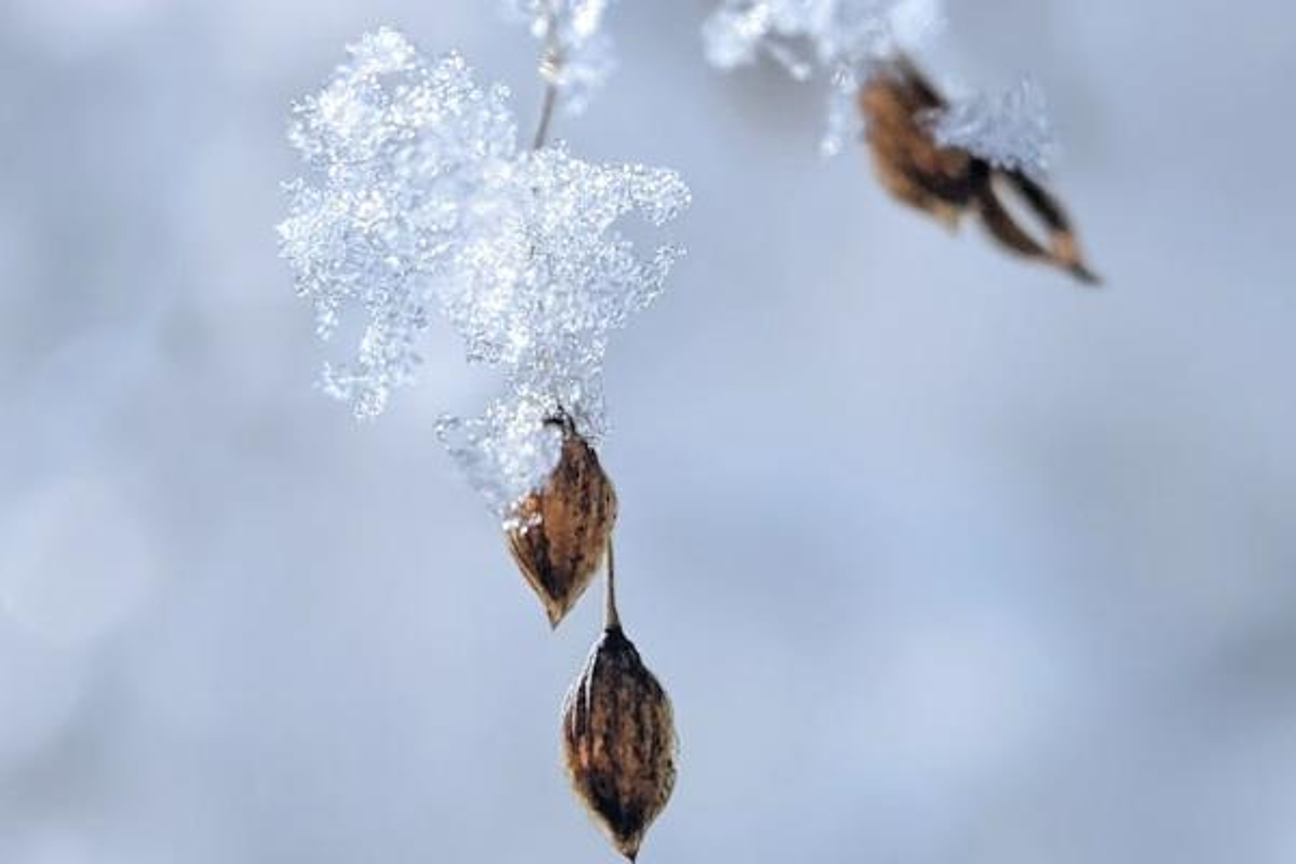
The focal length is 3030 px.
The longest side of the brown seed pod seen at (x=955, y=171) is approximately 0.5 in.
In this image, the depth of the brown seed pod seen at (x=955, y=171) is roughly 5.1 in.
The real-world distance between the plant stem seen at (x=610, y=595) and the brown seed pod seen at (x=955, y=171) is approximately 0.9 in.
